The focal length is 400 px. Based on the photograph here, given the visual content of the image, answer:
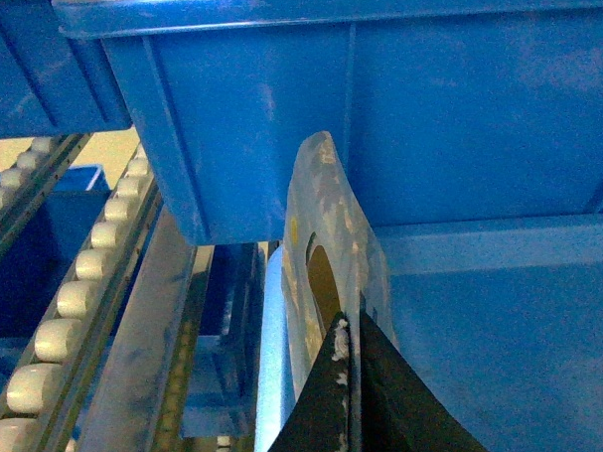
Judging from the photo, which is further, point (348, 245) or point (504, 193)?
point (504, 193)

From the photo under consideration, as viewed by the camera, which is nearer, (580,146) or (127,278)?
(580,146)

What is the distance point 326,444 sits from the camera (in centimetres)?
6.0

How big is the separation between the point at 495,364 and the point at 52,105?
0.52m

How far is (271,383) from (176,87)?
0.16 meters

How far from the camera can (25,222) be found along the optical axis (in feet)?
1.50

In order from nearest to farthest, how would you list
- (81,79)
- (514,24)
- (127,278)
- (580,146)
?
(514,24)
(580,146)
(127,278)
(81,79)

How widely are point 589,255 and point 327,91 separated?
0.23 m

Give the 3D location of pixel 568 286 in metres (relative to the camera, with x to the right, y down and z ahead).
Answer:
(0.188, 0.043, 0.273)

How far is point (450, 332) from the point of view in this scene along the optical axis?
25.8cm

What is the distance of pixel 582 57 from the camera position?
8.26 inches

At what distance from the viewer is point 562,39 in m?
0.20

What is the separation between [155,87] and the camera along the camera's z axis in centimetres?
20.9

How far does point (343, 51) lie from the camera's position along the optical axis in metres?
0.20

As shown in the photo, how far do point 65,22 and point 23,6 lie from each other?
304 millimetres

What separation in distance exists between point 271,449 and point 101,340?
0.30 m

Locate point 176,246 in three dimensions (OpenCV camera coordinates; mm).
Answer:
(-97, 16, 315)

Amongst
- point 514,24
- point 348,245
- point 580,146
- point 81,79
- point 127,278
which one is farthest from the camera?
point 81,79

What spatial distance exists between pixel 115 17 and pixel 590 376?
324mm

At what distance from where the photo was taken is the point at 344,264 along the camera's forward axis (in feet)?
0.32

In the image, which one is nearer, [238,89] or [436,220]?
[238,89]

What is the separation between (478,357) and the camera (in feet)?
0.81

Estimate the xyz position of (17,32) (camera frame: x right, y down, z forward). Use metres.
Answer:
(-0.292, -0.199, 0.423)
